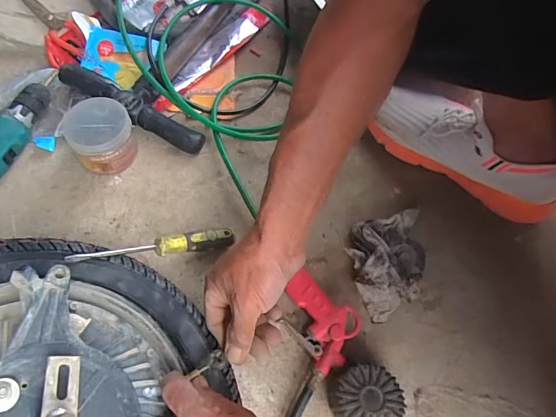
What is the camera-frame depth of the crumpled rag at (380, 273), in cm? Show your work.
Edge pixels: (385, 218), (385, 322)
Physical size parallel to the image plane: about 12.8 cm
Apparent size = 322 - 218 = 104 px
Focal length: about 400 px
Distance from the camera = focal length * physical size / apparent size = 400 * 12.8 / 104 = 49.2 cm
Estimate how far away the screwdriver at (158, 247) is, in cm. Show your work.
Edge pixels: (64, 261), (234, 236)
Physical size parallel to the image plane: about 18.9 cm
Apparent size = sqrt((234 - 64)^2 + (261 - 236)^2) = 172 px
Distance from the camera = focal length * physical size / apparent size = 400 * 18.9 / 172 = 44.0 cm
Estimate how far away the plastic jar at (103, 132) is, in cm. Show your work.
Edge pixels: (99, 97), (99, 175)
Physical size parallel to the image plane: about 10.4 cm
Apparent size = 175 - 97 = 78 px
Distance from the camera = focal length * physical size / apparent size = 400 * 10.4 / 78 = 53.3 cm
